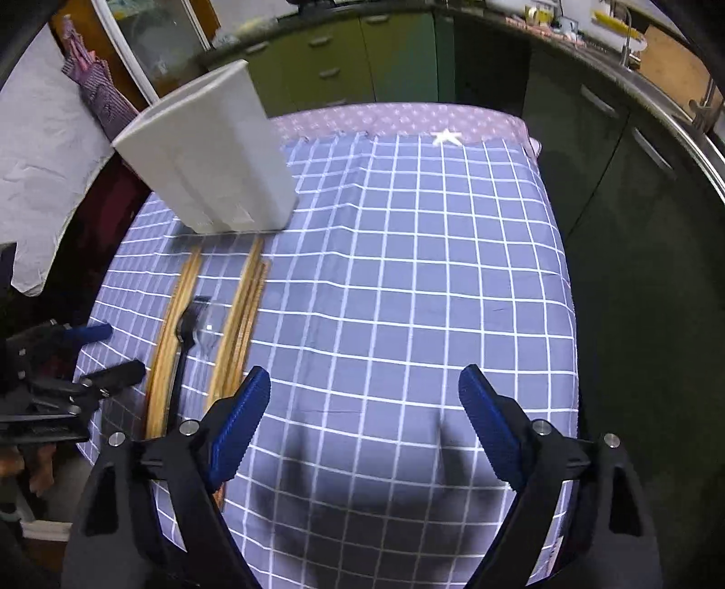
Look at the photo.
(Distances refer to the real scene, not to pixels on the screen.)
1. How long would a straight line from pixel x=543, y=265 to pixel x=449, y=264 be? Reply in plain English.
The distance separating pixel x=543, y=265 and pixel x=449, y=264 is roughly 0.085 meters.
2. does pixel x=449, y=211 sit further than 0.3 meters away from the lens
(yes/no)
No
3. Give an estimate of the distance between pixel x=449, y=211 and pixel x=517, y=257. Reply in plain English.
Going straight from pixel x=449, y=211 to pixel x=517, y=257 covers 0.074 meters.
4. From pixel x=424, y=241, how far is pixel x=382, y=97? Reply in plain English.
As the crow flies, pixel x=424, y=241 to pixel x=382, y=97 is 1.659 meters.
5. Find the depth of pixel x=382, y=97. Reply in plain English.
Pixel x=382, y=97 has a depth from the camera of 1.381 meters.
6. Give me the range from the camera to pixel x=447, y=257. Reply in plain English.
In this image, the depth of pixel x=447, y=257 is roughly 0.215 meters.
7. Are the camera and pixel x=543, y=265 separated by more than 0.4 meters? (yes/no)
No
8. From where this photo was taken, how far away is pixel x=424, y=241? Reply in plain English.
The distance from the camera to pixel x=424, y=241 is 0.225 meters.
